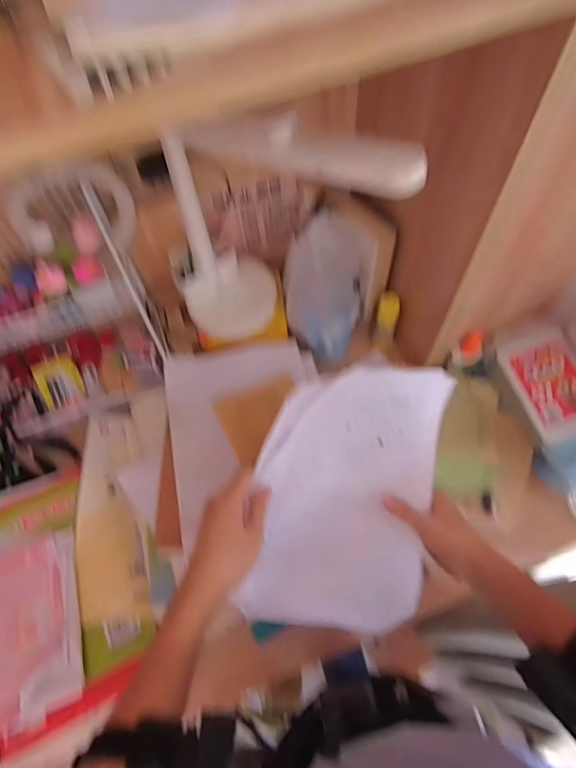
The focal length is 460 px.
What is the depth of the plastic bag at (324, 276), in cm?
67.1
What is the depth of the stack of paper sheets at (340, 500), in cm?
46.8
